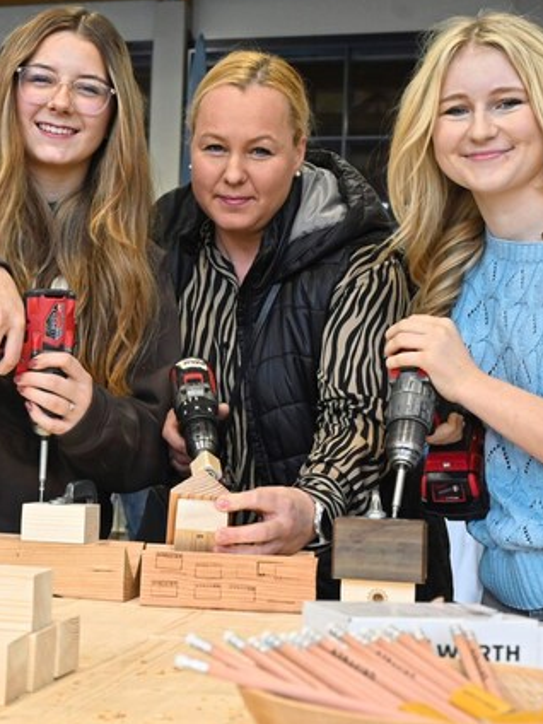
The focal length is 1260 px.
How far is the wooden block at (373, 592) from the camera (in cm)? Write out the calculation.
Endpoints: (339, 590), (416, 591)
Physical span: about 9.4 cm
Span in pixels = sqrt((416 - 339)^2 + (591 - 590)^2) = 77 px
Depth = focal length * physical span / span in pixels = 1260 * 9.4 / 77 = 153.8 cm
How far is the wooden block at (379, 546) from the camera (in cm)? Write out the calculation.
Endpoints: (331, 551), (427, 551)
Physical span: about 11.8 cm
Span in pixels = 427 - 331 = 96 px
Depth = focal length * physical span / span in pixels = 1260 * 11.8 / 96 = 154.9 cm
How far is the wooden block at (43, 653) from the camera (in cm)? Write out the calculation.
Endpoints: (42, 628), (40, 688)
Physical span: about 5.3 cm
Span in pixels = sqrt((42 - 40)^2 + (688 - 628)^2) = 60 px
Depth = focal length * physical span / span in pixels = 1260 * 5.3 / 60 = 111.3 cm
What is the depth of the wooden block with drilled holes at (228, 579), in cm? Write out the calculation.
Endpoints: (139, 576), (317, 583)
Physical span: about 22.9 cm
Span in pixels = sqrt((317 - 139)^2 + (583 - 576)^2) = 178 px
Depth = focal length * physical span / span in pixels = 1260 * 22.9 / 178 = 162.1 cm
